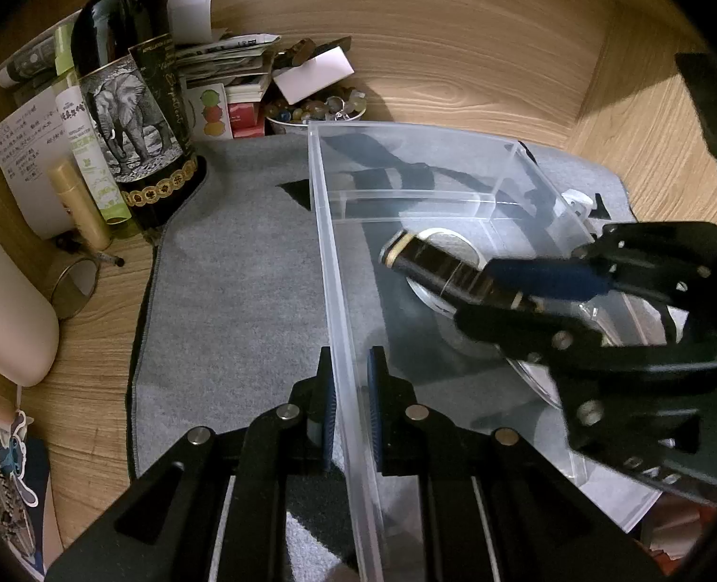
Q: If I'm looking through this camera, how far away is point [448, 382]? I need it in mm.
A: 154 mm.
Q: Can you tell how far point [378, 304] is from the camera? I need it in mm.
A: 180 mm.
Q: How do point [485, 359] and point [408, 102] compare, which is closer to the camera?
A: Point [485, 359].
Q: What depth does the camera see point [443, 476] at? I need it in mm.
A: 56 mm.
Q: What's the camera's distance to point [533, 187]? I need it in mm.
A: 176 mm.
Q: What's the range from the camera to point [153, 269]? I need it in mm.
A: 168 mm.
